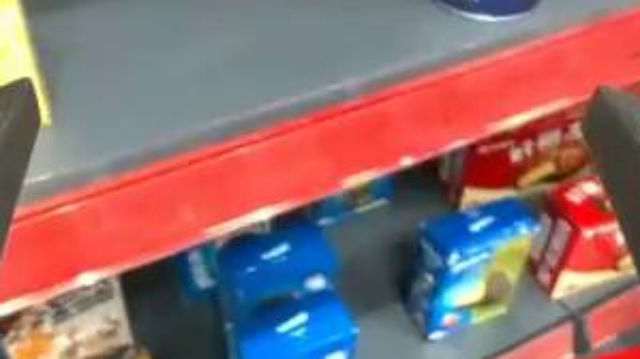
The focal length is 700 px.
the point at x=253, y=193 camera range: 308 millimetres
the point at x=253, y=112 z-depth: 310 millimetres
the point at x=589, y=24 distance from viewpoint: 387 millimetres
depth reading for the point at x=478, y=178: 743 millimetres
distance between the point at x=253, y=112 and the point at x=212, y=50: 51 millimetres
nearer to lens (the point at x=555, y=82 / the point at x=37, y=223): the point at x=37, y=223
